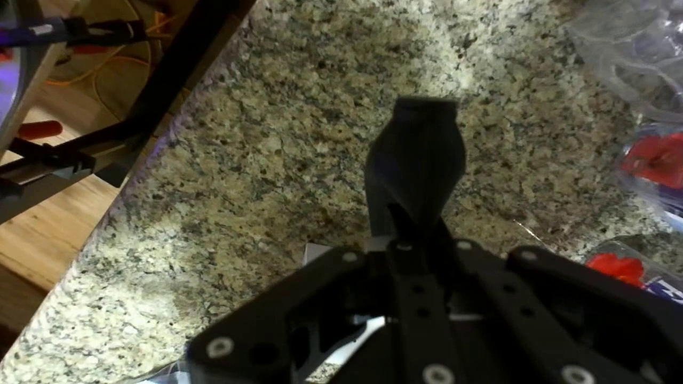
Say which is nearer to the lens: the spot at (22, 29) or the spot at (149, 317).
spot at (22, 29)
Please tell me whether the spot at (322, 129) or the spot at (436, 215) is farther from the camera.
spot at (322, 129)
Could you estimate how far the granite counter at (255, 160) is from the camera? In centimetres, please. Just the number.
36.0
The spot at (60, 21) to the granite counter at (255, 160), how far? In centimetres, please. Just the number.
20.0
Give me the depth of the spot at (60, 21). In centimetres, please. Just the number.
33.4
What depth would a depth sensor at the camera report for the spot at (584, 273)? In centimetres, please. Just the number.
11.2
